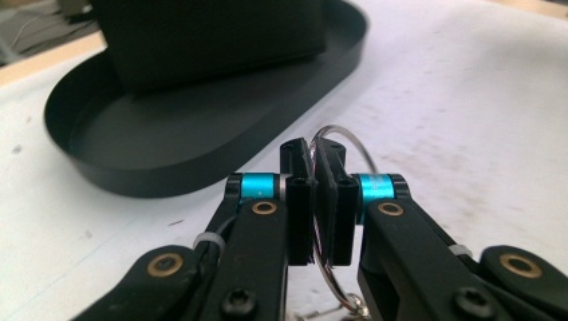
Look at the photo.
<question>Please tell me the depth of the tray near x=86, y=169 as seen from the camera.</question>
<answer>0.17m.</answer>
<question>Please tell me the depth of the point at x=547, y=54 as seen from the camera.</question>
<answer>0.30m.</answer>
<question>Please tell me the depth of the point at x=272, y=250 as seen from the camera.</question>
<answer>0.06m.</answer>
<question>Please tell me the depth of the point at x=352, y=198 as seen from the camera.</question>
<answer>0.08m.</answer>
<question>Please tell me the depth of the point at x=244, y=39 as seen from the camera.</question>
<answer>0.26m.</answer>
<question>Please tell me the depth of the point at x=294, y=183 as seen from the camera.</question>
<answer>0.08m.</answer>
